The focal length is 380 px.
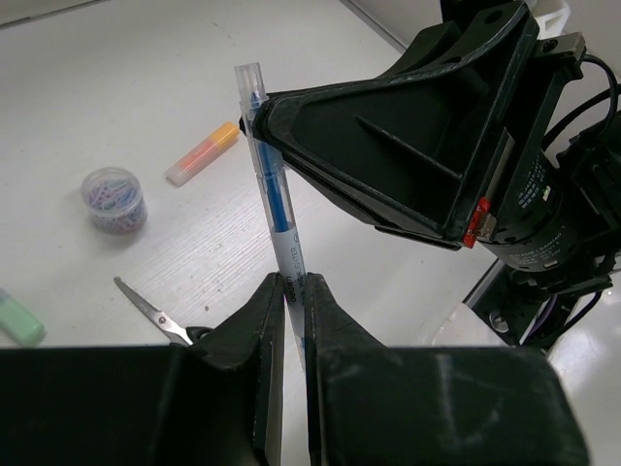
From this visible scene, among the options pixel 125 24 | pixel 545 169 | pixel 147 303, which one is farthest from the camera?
pixel 125 24

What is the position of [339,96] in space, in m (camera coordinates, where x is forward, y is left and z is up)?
(0.126, -0.009, 0.047)

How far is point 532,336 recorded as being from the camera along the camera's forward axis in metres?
0.501

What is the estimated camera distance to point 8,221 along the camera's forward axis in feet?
1.340

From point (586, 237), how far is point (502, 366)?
0.235 m

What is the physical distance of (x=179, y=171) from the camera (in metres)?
0.478

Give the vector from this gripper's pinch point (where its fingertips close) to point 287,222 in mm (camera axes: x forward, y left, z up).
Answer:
(-20, 3, 22)

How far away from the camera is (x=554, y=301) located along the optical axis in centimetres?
52.6

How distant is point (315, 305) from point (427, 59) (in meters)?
0.123

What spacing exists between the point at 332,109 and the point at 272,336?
7.8 centimetres

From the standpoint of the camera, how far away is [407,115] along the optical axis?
0.471ft

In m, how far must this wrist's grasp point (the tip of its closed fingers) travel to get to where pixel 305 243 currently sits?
0.335

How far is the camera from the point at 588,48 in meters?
0.577

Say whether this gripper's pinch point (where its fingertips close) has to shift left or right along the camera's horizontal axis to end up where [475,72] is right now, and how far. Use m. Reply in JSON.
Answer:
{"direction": "right", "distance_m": 0.071}

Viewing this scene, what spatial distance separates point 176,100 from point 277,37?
0.228 metres

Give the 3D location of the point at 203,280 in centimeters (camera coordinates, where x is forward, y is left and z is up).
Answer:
(43.3, 12.5, -4.7)

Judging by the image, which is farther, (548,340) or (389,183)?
(548,340)

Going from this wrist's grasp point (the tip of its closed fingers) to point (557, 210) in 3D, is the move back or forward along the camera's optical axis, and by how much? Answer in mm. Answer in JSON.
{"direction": "forward", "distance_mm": 45}

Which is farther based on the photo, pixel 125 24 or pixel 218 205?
pixel 125 24

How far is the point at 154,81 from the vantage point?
541 millimetres

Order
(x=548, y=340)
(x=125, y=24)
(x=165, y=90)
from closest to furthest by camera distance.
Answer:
(x=548, y=340) → (x=165, y=90) → (x=125, y=24)

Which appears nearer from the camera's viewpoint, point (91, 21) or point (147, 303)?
point (147, 303)

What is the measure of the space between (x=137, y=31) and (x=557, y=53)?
0.613 metres

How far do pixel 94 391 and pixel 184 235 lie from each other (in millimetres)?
440

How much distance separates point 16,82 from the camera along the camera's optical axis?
487mm

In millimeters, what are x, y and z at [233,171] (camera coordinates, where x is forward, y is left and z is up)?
(506, 106, 89)

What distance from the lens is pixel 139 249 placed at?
1.410ft
